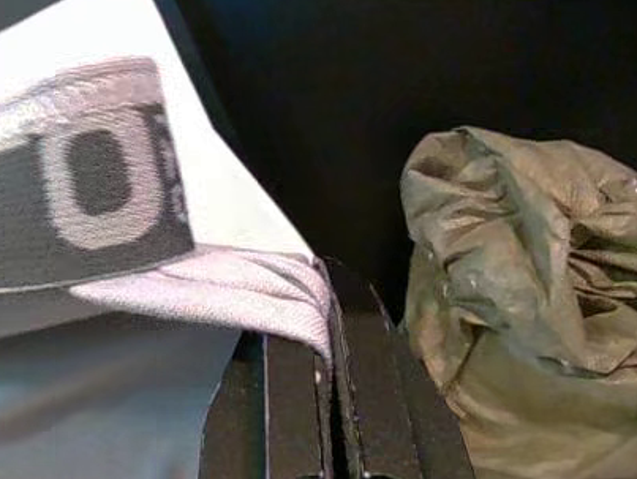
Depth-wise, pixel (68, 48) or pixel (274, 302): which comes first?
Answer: Pixel (274, 302)
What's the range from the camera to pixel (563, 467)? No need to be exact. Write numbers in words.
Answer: Thirty-six inches
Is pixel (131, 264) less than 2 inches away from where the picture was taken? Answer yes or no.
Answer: No
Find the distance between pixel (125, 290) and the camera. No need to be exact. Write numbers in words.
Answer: Three inches
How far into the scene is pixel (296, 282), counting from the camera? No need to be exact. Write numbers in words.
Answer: Four inches
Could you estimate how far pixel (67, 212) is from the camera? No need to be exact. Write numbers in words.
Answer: Four inches
